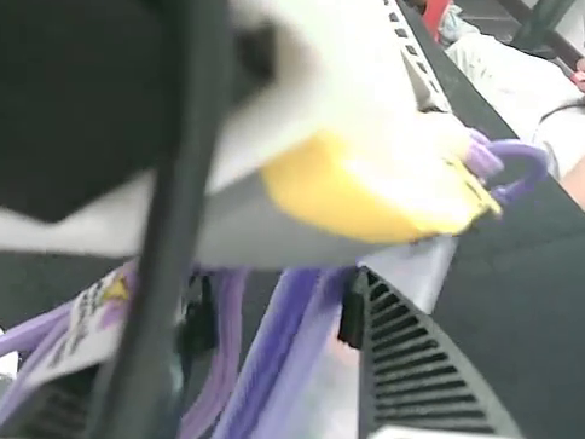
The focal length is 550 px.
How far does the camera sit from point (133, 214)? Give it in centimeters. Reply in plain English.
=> In camera coordinates, point (133, 214) has a depth of 7.1 cm.
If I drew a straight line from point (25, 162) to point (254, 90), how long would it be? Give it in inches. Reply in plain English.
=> Point (25, 162) and point (254, 90) are 1.1 in apart.
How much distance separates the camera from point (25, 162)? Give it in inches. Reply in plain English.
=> From where the picture was taken, point (25, 162) is about 2.5 in away.
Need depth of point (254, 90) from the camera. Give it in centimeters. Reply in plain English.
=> From where the picture was taken, point (254, 90) is about 6.4 cm away.
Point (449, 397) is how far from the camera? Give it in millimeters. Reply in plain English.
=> From the lens, point (449, 397) is about 95 mm away.
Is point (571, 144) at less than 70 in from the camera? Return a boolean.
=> True
